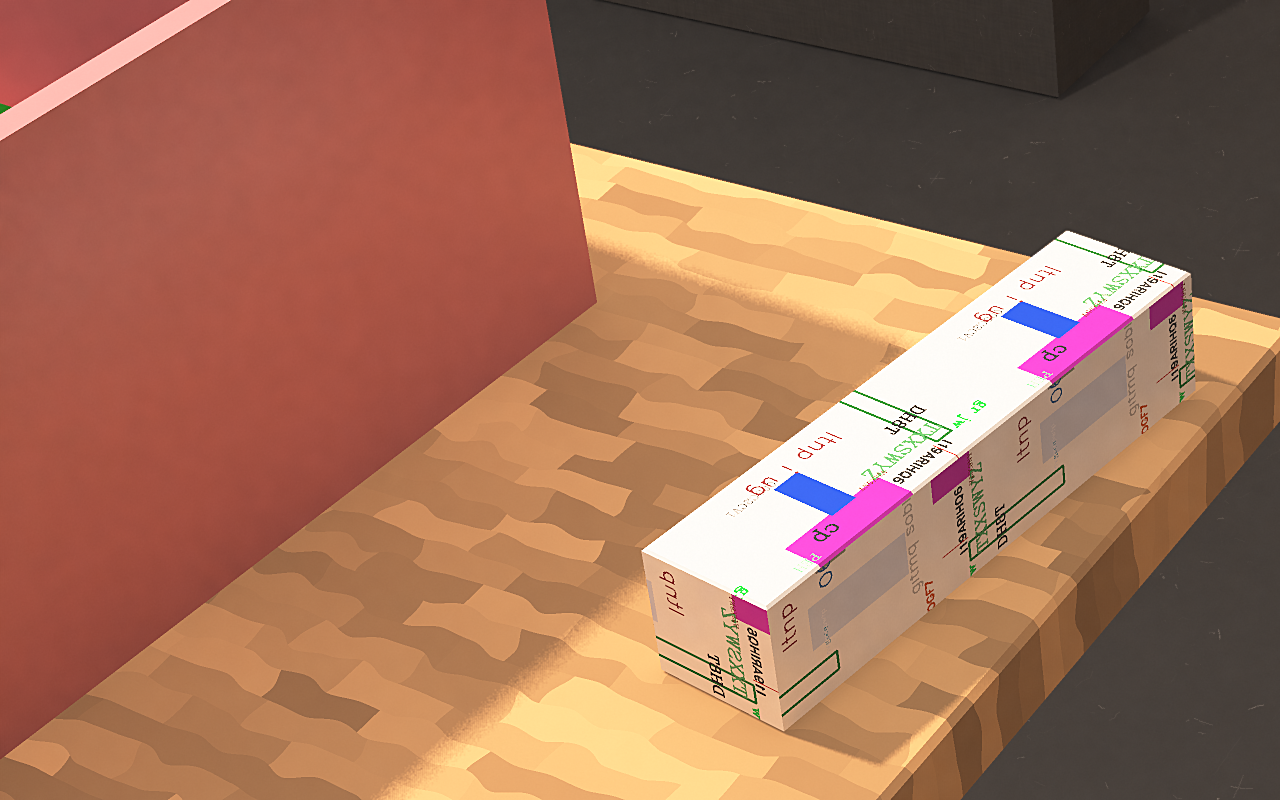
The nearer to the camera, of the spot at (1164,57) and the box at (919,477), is the box at (919,477).
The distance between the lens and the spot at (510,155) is 0.957 m.
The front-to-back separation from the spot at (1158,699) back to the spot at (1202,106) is 0.562 m.
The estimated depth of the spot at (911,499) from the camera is 0.832 m.
